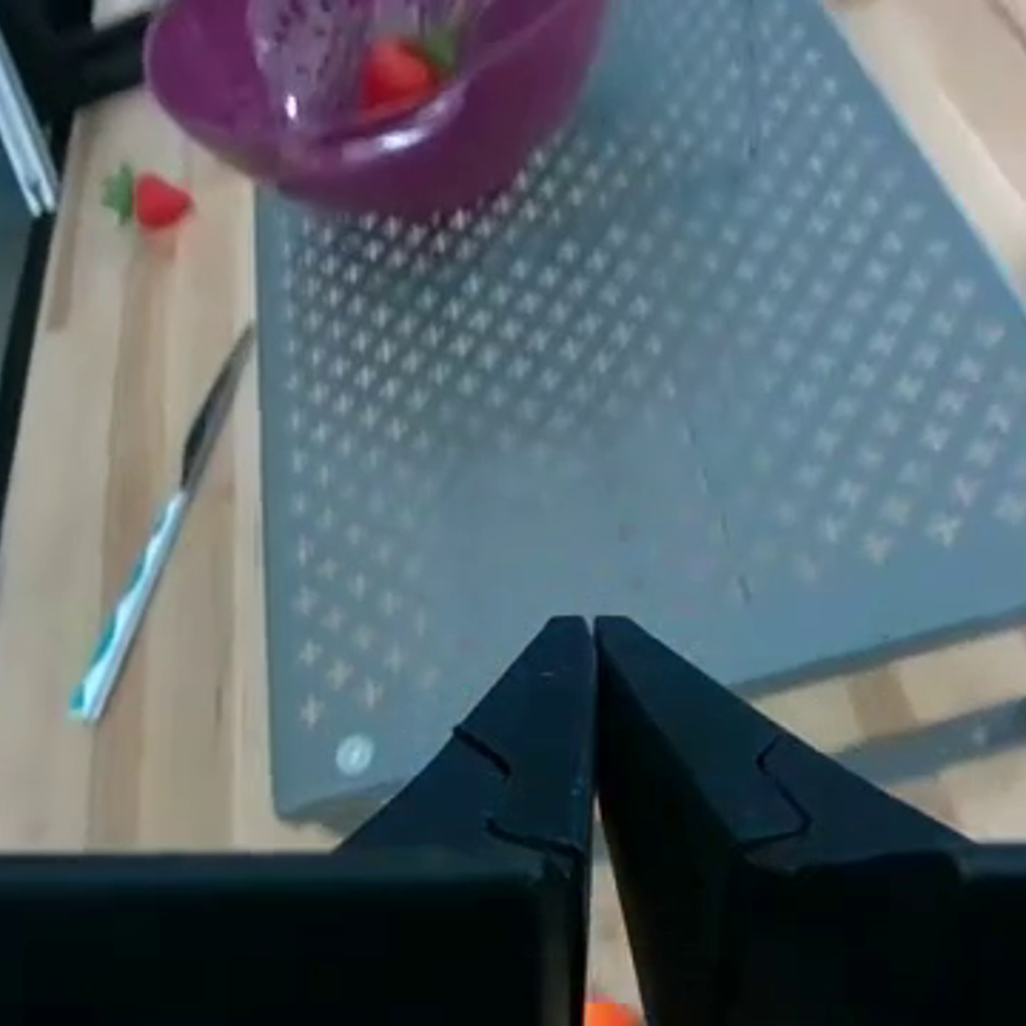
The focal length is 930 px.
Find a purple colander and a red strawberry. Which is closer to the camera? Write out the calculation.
Purple colander: pixel (249, 58), depth ≈ 30.9 cm
Red strawberry: pixel (146, 198), depth ≈ 58.1 cm
Comparison: 30.9 < 58.1
Answer: purple colander
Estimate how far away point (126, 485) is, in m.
0.487
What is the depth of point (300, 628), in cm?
25.1
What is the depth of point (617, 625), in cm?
10.4
